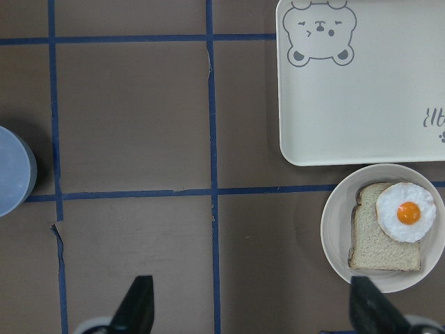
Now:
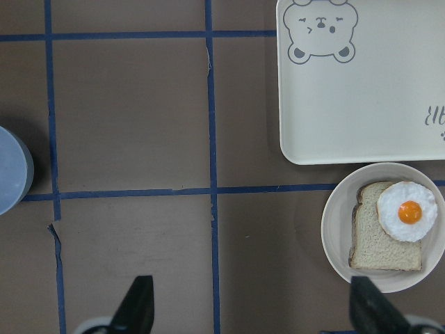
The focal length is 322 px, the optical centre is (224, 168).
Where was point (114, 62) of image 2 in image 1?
[116, 65]
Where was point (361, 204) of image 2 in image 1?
[360, 205]
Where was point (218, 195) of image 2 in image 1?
[219, 196]
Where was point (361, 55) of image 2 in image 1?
[359, 58]
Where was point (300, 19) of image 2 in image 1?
[299, 23]
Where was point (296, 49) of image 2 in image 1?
[295, 52]
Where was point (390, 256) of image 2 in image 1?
[389, 256]
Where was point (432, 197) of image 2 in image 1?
[430, 198]
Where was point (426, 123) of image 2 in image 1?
[424, 125]
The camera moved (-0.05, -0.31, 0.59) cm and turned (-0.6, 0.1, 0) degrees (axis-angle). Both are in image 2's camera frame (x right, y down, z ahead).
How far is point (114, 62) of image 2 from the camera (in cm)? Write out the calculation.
Same point in image 1: (116, 65)
Lens distortion: small
Corrected for the turn = (116, 65) rotated by (0.6, -0.1, 0) degrees = (115, 61)
Shift in x = 115 − 114 = 1 px, too small to triangulate
Depth ≈ 48.7 cm
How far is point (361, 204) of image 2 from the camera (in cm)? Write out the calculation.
Same point in image 1: (360, 205)
Lens distortion: small
Corrected for the turn = (360, 205) rotated by (0.6, -0.1, 0) degrees = (359, 202)
Shift in x = 359 − 361 = -2 px, too small to triangulate
Depth ≈ 49.4 cm
